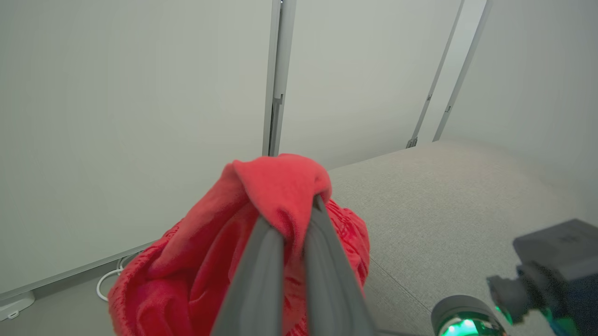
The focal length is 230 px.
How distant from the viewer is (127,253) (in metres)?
0.651

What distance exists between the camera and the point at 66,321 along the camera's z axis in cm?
52.1

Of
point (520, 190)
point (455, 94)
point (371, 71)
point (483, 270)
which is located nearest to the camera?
point (483, 270)

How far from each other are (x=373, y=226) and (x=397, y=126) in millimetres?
1029

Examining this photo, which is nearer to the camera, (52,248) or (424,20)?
(52,248)

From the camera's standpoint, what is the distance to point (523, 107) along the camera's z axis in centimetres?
100.7

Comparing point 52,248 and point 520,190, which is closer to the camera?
point 52,248

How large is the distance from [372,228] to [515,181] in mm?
564

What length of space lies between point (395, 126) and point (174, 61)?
114.3cm

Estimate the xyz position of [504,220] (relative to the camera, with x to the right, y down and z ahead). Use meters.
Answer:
(0.448, 0.132, 0.485)

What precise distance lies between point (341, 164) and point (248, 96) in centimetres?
62.4

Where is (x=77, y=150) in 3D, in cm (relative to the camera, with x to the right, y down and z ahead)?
(-48.5, -2.3, 48.0)

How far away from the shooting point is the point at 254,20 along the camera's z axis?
599mm

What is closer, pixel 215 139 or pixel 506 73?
pixel 215 139

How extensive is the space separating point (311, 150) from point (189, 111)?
0.507m

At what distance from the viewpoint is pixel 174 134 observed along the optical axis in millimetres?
597

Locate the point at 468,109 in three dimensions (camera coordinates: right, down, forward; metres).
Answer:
(0.902, -0.274, 1.201)

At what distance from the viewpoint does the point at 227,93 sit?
2.103ft

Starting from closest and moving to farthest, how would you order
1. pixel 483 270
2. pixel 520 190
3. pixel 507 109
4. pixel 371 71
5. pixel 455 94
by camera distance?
pixel 483 270, pixel 520 190, pixel 371 71, pixel 507 109, pixel 455 94

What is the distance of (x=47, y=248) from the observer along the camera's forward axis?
513mm

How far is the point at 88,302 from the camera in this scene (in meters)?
0.573

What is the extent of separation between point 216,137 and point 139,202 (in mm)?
272

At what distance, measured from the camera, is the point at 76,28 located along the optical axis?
400 millimetres
